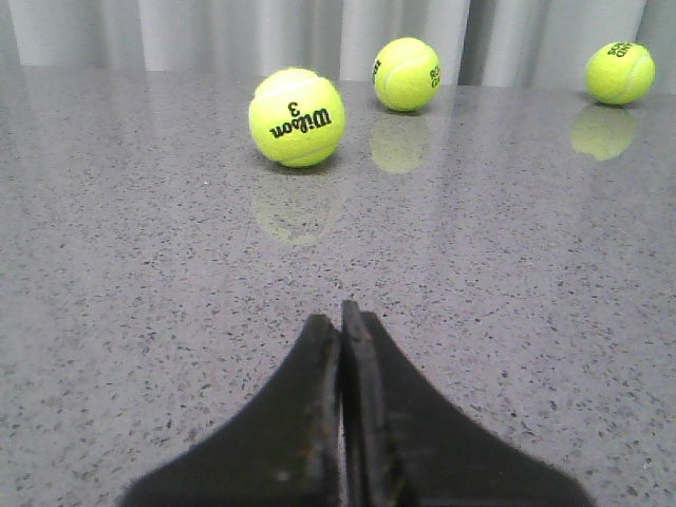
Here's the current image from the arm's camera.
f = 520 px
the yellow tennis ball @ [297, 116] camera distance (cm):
33.9
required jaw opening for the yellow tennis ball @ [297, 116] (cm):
6.5
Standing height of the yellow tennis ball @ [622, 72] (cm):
5.9
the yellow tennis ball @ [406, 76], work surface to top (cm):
6.1
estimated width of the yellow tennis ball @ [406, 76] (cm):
6.2
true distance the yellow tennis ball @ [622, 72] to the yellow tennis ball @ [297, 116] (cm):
38.3
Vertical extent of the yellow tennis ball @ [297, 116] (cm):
6.3
